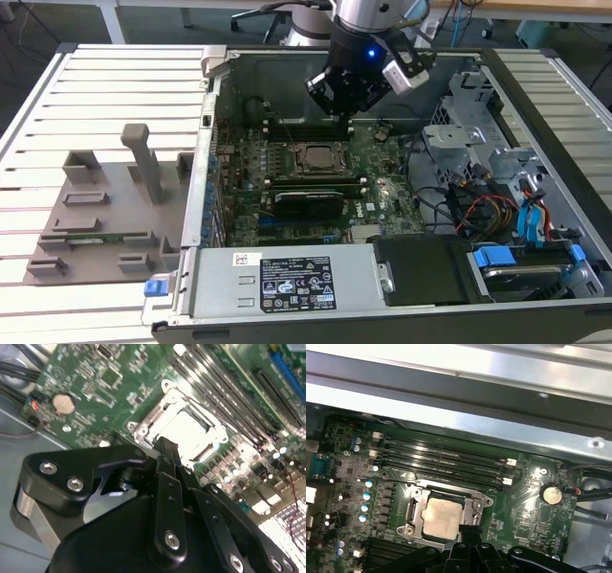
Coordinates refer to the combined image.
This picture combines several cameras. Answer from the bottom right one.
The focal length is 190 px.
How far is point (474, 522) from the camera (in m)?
0.214
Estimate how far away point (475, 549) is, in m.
0.117
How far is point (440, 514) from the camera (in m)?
0.215
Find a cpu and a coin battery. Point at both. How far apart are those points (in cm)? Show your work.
Cpu: pixel (442, 518), depth ≈ 21.5 cm
Coin battery: pixel (552, 495), depth ≈ 20.9 cm
Difference across the image ≈ 12.5 cm
Depth difference = 21.5 - 20.9 = 0.6 cm
Total distance = √(difference across the image² + depth difference²) = √(12.5² + 0.6²) = 12.5 cm
